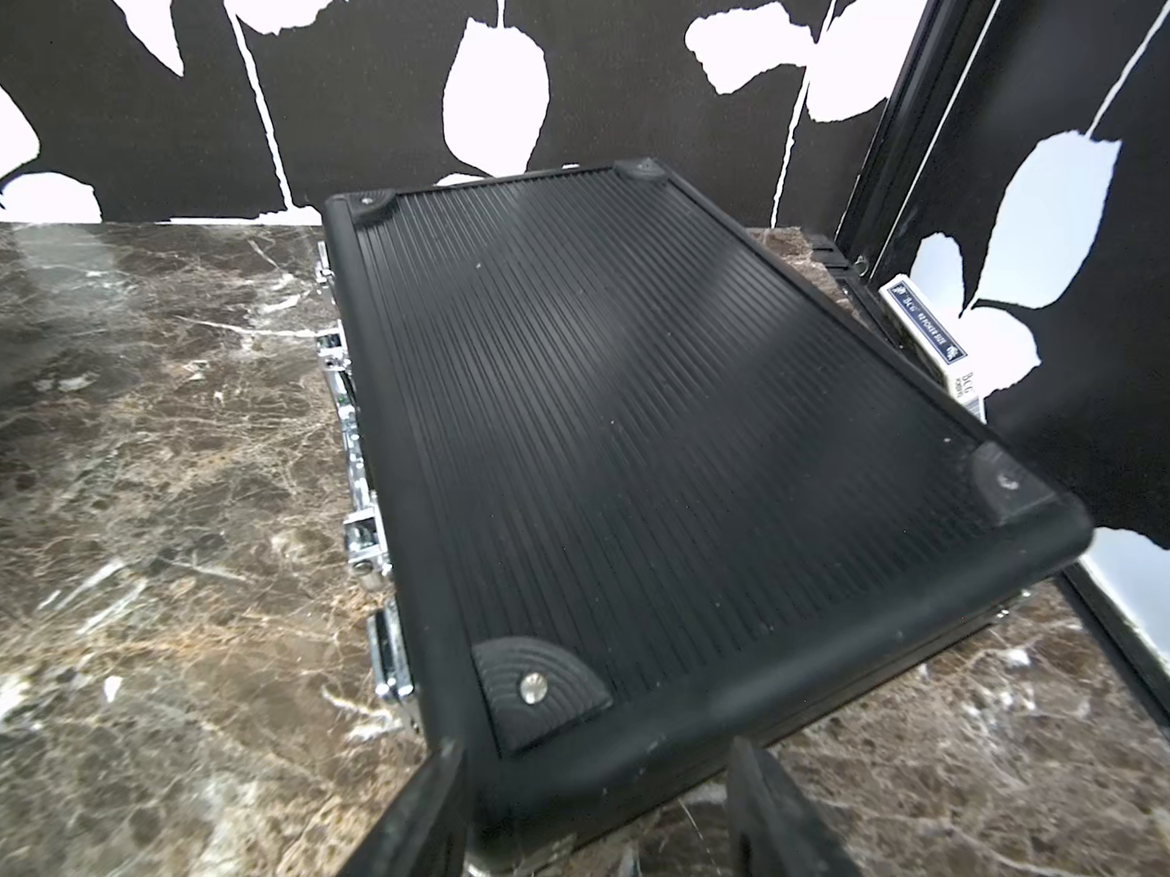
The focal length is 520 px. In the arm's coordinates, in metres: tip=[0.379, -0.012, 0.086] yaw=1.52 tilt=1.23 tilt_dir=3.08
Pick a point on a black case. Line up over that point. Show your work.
Black case: pixel (702, 518)
Spot straight below the gripper: (591, 793)
Offset right in the picture ≈ 0.033 m
Offset up in the picture ≈ 0.067 m
Picture right, in the arm's axes = (cos(yaw), sin(yaw)) = (cos(1.52), sin(1.52)) = (0.051, 0.999)
Picture up, in the arm's axes = (-sin(yaw), cos(yaw)) = (-0.999, 0.051)
Move = offset right × picture right + offset up × picture up = 0.033 × (0.051, 0.999) + 0.067 × (-0.999, 0.051) = (-0.065, 0.036) m
Goal = tip + move = (0.379, -0.012) + (-0.065, 0.036) = (0.314, 0.024) m
Length of the move = √((-0.065)² + 0.036²) = 0.074 m
Lined up already (within 0.02 m)? 0.074 ≥ 0.02, so no
